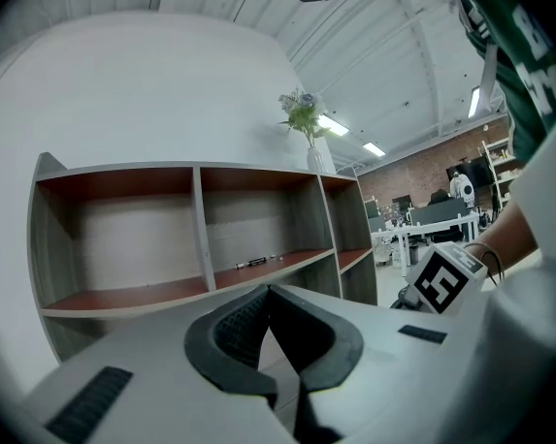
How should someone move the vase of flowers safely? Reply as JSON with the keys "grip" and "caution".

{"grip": "hold the vase firmly by its body rather than by the flowers", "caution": "keep it upright and move it slowly so it doesn't tip, spill or break"}

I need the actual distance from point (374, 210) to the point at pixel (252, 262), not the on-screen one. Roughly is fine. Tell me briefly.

approx 172 cm

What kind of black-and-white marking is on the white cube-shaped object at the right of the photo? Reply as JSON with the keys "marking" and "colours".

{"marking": "a square fiducial-style marker, like a simple QR code", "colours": ["black", "white"]}

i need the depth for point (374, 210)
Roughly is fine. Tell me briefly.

The camera is 157 cm from point (374, 210).

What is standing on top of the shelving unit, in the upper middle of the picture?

It is a vase holding a bunch of flowers with green leaves.

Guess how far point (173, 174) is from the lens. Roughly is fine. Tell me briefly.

It's roughly 20 cm from the lens.

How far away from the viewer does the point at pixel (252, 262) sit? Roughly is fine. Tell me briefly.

Estimated at 33 cm.

